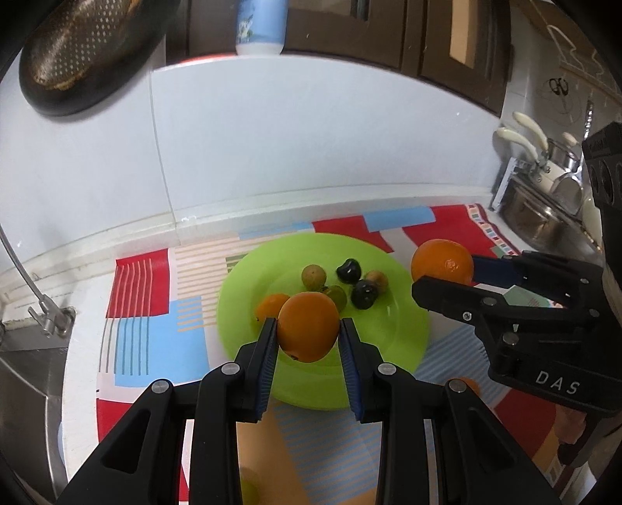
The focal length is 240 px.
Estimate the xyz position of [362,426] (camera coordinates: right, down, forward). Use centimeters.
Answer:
(4.5, 13.7, 16.3)

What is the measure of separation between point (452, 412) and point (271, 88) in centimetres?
30.8

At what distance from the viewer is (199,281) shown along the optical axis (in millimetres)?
268

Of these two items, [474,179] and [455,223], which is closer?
[455,223]

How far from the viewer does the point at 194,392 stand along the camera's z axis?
0.069 meters

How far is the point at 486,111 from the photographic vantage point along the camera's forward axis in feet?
1.041

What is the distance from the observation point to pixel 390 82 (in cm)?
24.7

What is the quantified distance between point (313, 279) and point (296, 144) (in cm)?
17.3

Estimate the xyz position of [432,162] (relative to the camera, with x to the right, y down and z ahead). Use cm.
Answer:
(22.9, -18.6, 37.0)

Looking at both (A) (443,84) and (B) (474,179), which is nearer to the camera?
(A) (443,84)

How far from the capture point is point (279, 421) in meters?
0.165

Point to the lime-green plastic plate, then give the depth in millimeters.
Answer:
[241, 311], 227 millimeters

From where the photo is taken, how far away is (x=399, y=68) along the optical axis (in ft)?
0.939

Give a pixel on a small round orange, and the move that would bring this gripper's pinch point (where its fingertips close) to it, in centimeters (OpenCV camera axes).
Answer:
(308,326), offset (0.0, -0.6, -2.6)

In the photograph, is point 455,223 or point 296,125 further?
point 455,223

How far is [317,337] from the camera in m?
0.105

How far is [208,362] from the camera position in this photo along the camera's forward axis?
0.198 metres

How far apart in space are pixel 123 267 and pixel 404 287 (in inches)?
14.34

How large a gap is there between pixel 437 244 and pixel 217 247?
262mm
